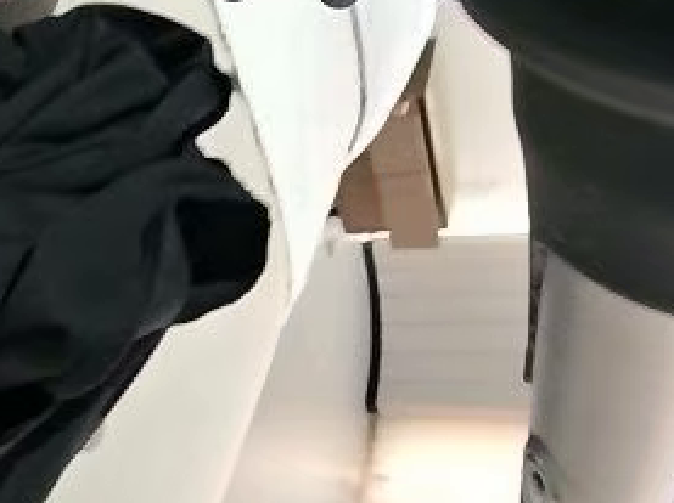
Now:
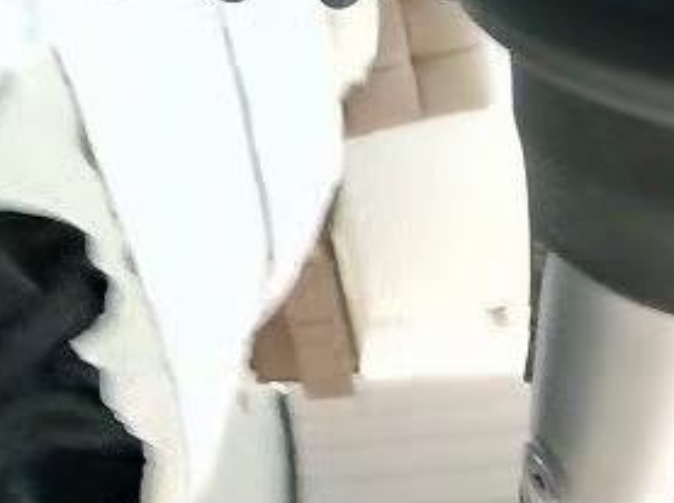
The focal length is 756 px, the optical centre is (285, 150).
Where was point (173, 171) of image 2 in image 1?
[282, 1]
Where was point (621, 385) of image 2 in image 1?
on the gripper
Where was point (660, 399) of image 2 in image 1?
on the gripper
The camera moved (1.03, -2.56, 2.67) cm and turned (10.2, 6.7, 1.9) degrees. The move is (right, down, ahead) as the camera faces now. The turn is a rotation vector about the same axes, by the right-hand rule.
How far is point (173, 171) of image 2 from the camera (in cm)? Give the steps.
Match in image 1: (282, 1)
Lens distortion: small
Corrected for the turn = (282, 1) rotated by (-10.2, -6.7, -1.9) degrees = (191, 139)
Parallax in y = 139 − 171 = -32 px
Pixels from centre = 139 − 150 = -11 px
Depth = (focal length × move down − pixels from centre × move ahead) ÷ parallax = (756 × (-2.56) − (-11) × 2.67) ÷ (-32) = (-1935.36 − (-29.37)) ÷ (-32) = -1905.99 ÷ (-32) = 59.6 cm
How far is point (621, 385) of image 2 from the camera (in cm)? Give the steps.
Match in image 1: it moves with the camera, so can't triangulate
Depth by eye ≈ 8.2 cm
